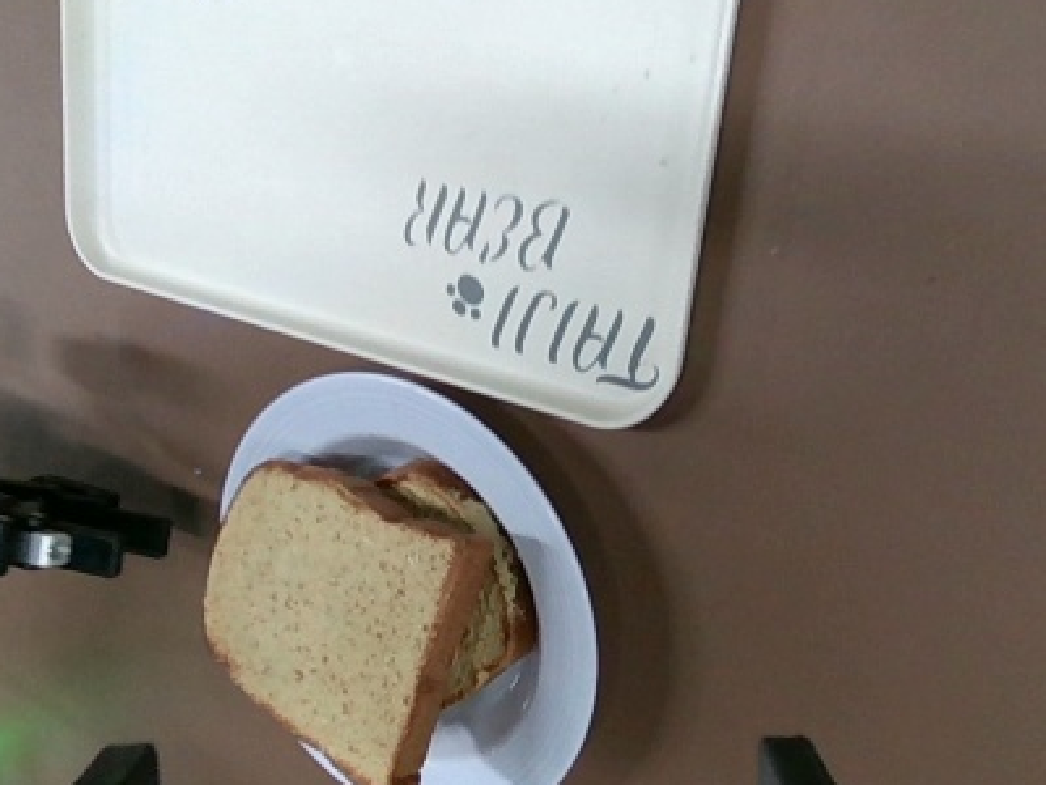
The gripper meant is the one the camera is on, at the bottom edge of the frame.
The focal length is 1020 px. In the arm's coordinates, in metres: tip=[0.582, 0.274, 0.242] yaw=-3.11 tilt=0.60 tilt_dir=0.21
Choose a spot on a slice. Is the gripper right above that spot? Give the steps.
Slice: at (341, 597)
Going straight down, the gripper lands at: (872, 425)
Gap right in the picture: about -0.196 m
Gap up in the picture: about -0.085 m
Picture right, in the arm's axes = (cos(yaw), sin(yaw)) = (cos(-3.11), sin(-3.11)) = (-1.000, -0.032)
Picture up, in the arm's axes = (-sin(yaw), cos(yaw)) = (0.032, -1.000)
Move = gap right * picture right + gap up * picture up = -0.196 * (-1.000, -0.032) + (-0.085) * (0.032, -1.000) = (0.193, 0.091) m
Goal = tip + move = (0.582, 0.274) + (0.193, 0.091) = (0.775, 0.365) m
Length of the move = sqrt(0.193^2 + 0.091^2) = 0.213 m
Lined up (within 0.02 m)? 0.213 >= 0.02, so no
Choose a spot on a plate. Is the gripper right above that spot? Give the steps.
Plate: at (508, 741)
Going straight down, the gripper lands at: (872, 425)
Gap right in the picture: about -0.143 m
Gap up in the picture: about -0.159 m
Picture right, in the arm's axes = (cos(yaw), sin(yaw)) = (cos(-3.11), sin(-3.11)) = (-1.000, -0.032)
Picture up, in the arm's axes = (-sin(yaw), cos(yaw)) = (0.032, -1.000)
Move = gap right * picture right + gap up * picture up = -0.143 * (-1.000, -0.032) + (-0.159) * (0.032, -1.000) = (0.138, 0.164) m
Goal = tip + move = (0.582, 0.274) + (0.138, 0.164) = (0.720, 0.438) m
Length of the move = sqrt(0.138^2 + 0.164^2) = 0.214 m
Lined up (within 0.02 m)? 0.214 >= 0.02, so no
